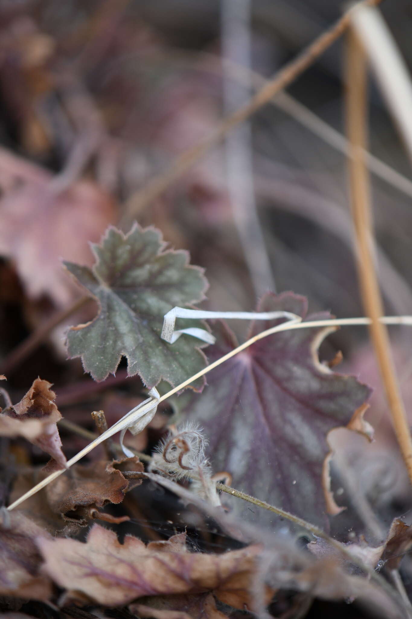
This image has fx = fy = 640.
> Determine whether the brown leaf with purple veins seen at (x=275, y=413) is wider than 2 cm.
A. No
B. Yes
B.
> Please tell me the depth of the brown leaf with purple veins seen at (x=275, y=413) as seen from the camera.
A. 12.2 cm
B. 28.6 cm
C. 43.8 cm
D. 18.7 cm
A.
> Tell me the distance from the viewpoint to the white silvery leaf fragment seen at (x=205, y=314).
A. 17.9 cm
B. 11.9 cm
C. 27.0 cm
B.
